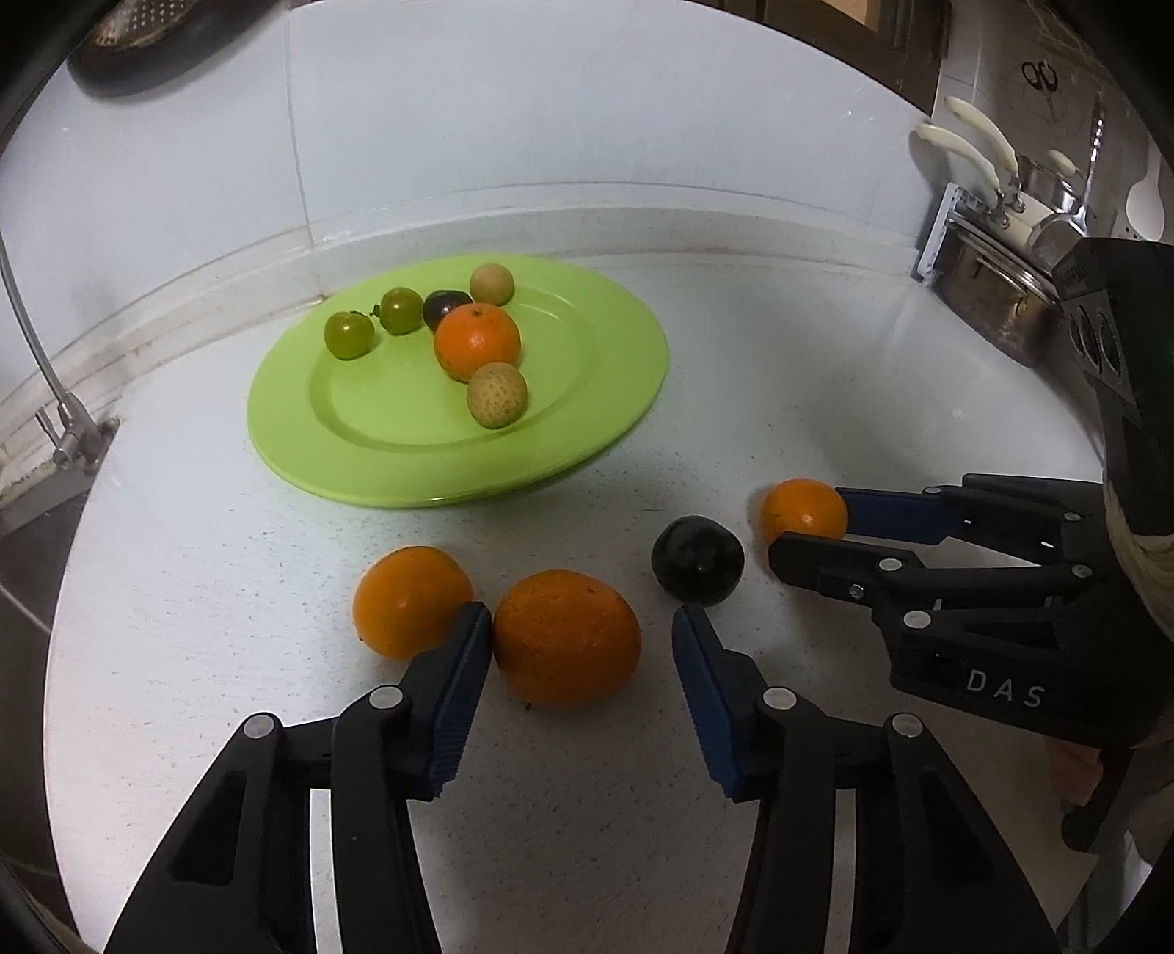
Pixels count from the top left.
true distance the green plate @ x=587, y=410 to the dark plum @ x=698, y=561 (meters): 0.083
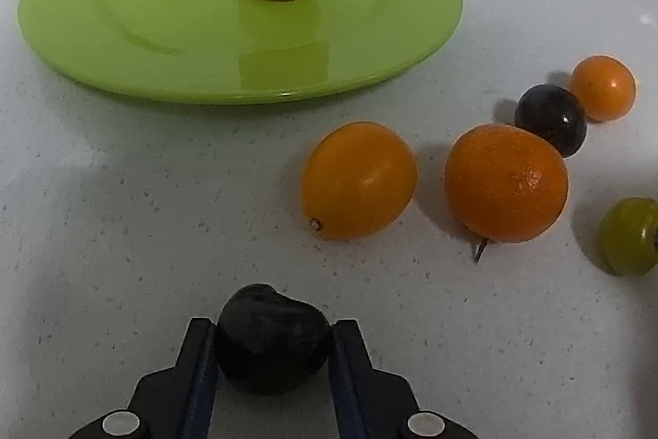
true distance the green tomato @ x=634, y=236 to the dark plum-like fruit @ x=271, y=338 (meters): 0.122
